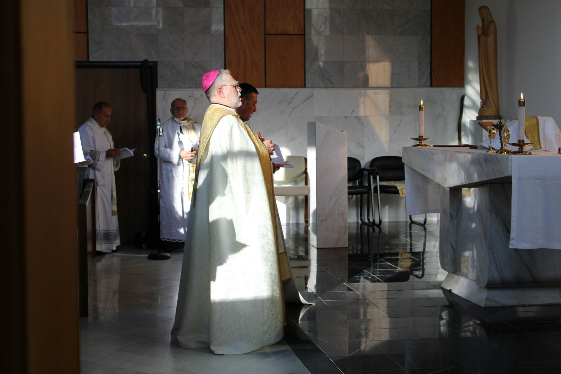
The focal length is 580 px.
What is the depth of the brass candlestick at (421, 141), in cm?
485.2
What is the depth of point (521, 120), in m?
3.43
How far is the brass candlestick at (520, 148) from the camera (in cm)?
337.3
